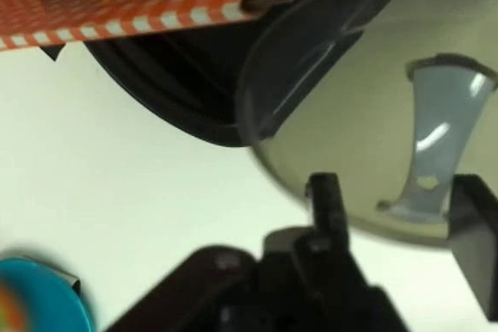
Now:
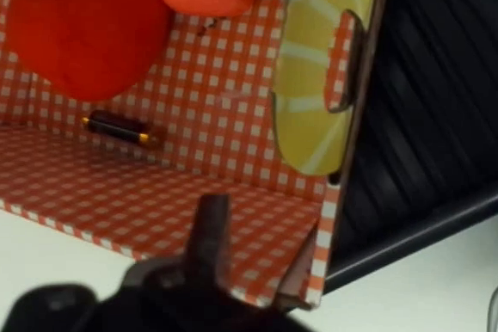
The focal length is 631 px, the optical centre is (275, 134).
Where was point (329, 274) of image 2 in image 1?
[343, 23]
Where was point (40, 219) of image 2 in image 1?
out of view
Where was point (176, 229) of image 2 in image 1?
[124, 2]
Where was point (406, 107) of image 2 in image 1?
out of view
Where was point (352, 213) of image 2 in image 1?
out of view
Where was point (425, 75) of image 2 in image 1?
out of view
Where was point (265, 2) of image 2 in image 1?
out of view
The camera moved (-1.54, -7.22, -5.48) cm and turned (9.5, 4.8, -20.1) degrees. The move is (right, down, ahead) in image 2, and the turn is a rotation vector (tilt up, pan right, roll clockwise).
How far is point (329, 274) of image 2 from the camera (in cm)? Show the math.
In image 1: (343, 23)
Lens distortion: small
With the camera's turn undone = (343, 23) rotated by (-9.5, -4.8, 20.1) degrees = (306, 147)
Shift in y = 147 − 274 = -127 px
Pixels from centre = 147 − 134 = 13 px
Depth = (focal length × move down − pixels from centre × move ahead) ÷ shift = (631 × (-7.22) − 13 × (-5.48)) ÷ (-127) = (-4555.82 − (-71.24)) ÷ (-127) = -4484.58 ÷ (-127) = 35.3 cm
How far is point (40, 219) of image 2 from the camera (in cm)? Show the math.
In image 1: out of view, so can't triangulate
Depth by eye ≈ 28.2 cm
